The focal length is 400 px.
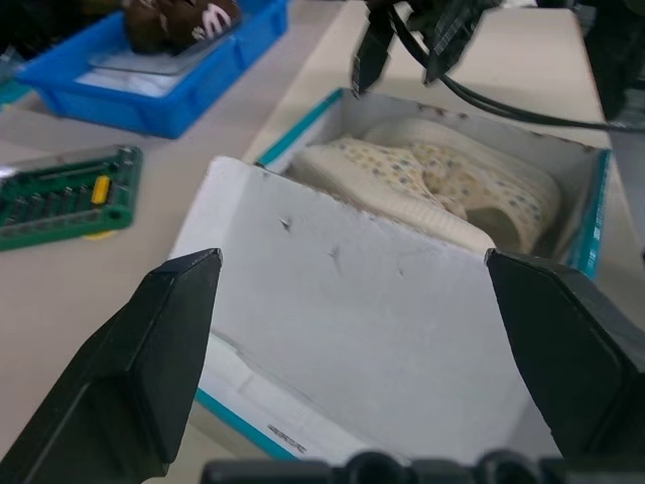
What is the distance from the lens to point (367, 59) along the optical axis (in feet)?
0.970

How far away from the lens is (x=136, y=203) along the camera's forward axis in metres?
0.389

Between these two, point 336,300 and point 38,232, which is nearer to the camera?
point 336,300

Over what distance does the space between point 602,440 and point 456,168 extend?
259 millimetres

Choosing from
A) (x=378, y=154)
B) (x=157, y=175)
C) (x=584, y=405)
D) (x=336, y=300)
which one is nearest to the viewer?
(x=584, y=405)

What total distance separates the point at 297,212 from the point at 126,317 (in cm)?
18.9

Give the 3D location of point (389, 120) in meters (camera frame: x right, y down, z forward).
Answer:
(0.058, -0.104, 0.333)

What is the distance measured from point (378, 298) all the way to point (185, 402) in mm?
154

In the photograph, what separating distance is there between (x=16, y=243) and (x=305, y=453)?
1.043 feet

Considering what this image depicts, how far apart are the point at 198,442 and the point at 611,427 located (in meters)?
0.230

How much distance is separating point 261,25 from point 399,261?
497 mm

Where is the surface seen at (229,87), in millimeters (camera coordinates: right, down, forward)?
(-122, -210, 530)

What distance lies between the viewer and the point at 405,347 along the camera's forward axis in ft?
0.694

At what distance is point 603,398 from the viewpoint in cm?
6.1

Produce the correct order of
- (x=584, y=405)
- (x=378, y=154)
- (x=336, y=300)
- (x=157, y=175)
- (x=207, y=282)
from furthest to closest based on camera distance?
1. (x=157, y=175)
2. (x=378, y=154)
3. (x=336, y=300)
4. (x=207, y=282)
5. (x=584, y=405)

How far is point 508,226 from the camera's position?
28.2 cm

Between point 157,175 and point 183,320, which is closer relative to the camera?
point 183,320

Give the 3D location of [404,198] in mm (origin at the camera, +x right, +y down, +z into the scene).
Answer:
(58, -31, 274)

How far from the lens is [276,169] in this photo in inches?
11.64

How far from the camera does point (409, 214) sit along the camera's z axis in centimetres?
26.4

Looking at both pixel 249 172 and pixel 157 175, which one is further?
pixel 157 175

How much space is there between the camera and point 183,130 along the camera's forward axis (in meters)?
0.464

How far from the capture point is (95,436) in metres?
0.057
